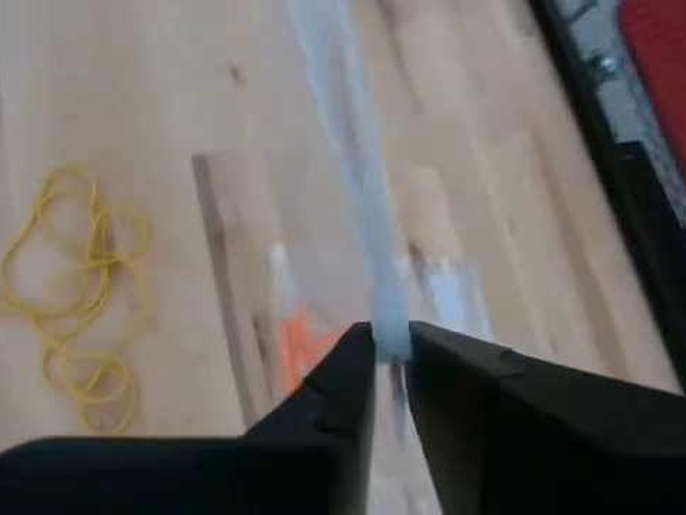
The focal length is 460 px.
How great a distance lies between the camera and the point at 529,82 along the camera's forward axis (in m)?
0.43

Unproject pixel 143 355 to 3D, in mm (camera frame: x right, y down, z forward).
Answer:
(-100, 49, 230)

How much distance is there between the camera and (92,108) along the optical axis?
0.26 meters

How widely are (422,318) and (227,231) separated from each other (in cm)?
13.4

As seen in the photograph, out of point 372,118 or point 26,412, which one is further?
point 372,118

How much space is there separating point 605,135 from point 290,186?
31.4 cm

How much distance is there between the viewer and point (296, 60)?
0.33 m

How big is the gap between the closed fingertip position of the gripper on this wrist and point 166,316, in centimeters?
16.7

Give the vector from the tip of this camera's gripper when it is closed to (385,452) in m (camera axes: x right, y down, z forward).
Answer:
(0.013, 0.092, 0.153)

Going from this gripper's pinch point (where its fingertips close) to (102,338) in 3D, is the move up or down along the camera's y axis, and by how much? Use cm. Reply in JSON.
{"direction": "down", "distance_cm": 2.1}

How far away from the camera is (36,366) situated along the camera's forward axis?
0.21m

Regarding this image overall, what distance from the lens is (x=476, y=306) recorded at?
322 millimetres

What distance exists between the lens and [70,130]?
0.818 feet

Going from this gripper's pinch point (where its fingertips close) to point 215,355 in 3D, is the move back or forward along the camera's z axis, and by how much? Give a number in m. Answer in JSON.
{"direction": "forward", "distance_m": 0.135}

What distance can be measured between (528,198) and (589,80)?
15.8 cm

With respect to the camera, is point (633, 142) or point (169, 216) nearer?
point (169, 216)

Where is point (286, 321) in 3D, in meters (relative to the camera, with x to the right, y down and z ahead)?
(-0.032, 0.036, 0.265)

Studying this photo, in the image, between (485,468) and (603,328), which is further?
(603,328)

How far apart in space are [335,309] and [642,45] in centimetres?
131.4

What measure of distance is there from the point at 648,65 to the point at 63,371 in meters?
1.42

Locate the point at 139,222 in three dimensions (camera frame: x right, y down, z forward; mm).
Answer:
(-110, -19, 249)

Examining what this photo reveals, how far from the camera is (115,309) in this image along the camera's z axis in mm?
232

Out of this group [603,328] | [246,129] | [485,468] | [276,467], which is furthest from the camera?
[603,328]

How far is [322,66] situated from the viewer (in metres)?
0.34

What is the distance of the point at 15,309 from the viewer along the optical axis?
0.21 metres

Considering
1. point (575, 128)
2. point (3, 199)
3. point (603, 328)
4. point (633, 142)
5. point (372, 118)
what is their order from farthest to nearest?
1. point (633, 142)
2. point (575, 128)
3. point (603, 328)
4. point (372, 118)
5. point (3, 199)

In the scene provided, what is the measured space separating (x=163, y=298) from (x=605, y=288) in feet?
1.13
